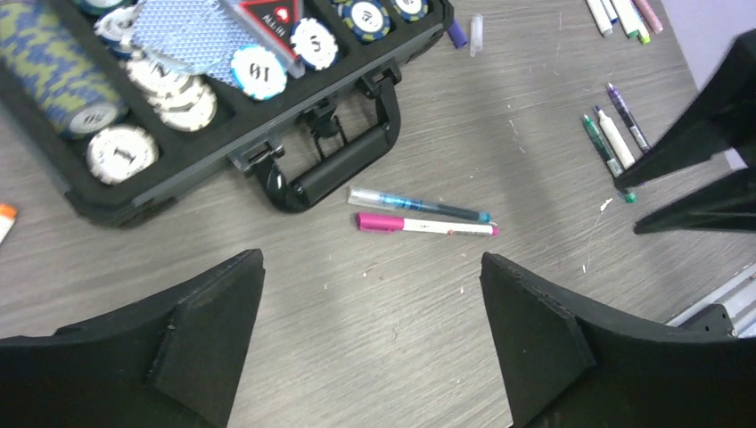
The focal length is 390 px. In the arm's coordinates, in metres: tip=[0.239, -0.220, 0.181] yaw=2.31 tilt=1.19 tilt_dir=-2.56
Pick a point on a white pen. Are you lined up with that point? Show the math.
White pen: at (607, 125)
Where the gripper would land if lowered straight down: (293, 294)
Error right in the picture ≈ 0.360 m
Error up in the picture ≈ 0.211 m
Picture right, in the arm's axes = (cos(yaw), sin(yaw)) = (cos(2.31), sin(2.31)) = (-0.674, 0.739)
Picture up, in the arm's axes = (-sin(yaw), cos(yaw)) = (-0.739, -0.674)
Move = error right · picture right + error up · picture up = 0.360 · (-0.674, 0.739) + 0.211 · (-0.739, -0.674) = (-0.399, 0.124) m
Target = tip + move = (0.239, -0.220) + (-0.399, 0.124) = (-0.160, -0.096) m
Distance to move = √((-0.399)² + 0.124²) = 0.418 m
Lined up (within 0.02 m)? 0.418 ≥ 0.02, so no
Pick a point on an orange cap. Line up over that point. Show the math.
Orange cap: at (9, 211)
Where the gripper would land if lowered straight down: (293, 294)
Error right in the picture ≈ -0.180 m
Error up in the picture ≈ 0.043 m
Picture right, in the arm's axes = (cos(yaw), sin(yaw)) = (cos(2.31), sin(2.31)) = (-0.674, 0.739)
Picture up, in the arm's axes = (-sin(yaw), cos(yaw)) = (-0.739, -0.674)
Move = error right · picture right + error up · picture up = -0.180 · (-0.674, 0.739) + 0.043 · (-0.739, -0.674) = (0.090, -0.162) m
Target = tip + move = (0.239, -0.220) + (0.090, -0.162) = (0.329, -0.382) m
Distance to move = √(0.090² + (-0.162)²) = 0.185 m
Already lined up (within 0.02 m)? 0.185 ≥ 0.02, so no
